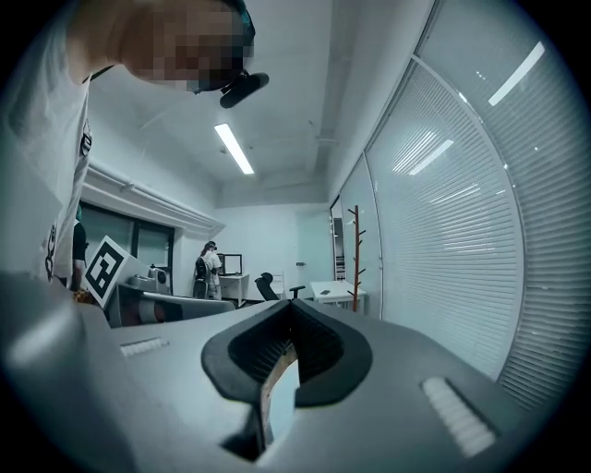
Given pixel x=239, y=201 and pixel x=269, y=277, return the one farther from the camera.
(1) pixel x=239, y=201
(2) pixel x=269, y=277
1
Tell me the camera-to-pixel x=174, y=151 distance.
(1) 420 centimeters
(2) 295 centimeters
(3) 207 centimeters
3
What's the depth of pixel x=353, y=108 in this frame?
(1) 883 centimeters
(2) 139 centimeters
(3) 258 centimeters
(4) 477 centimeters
2
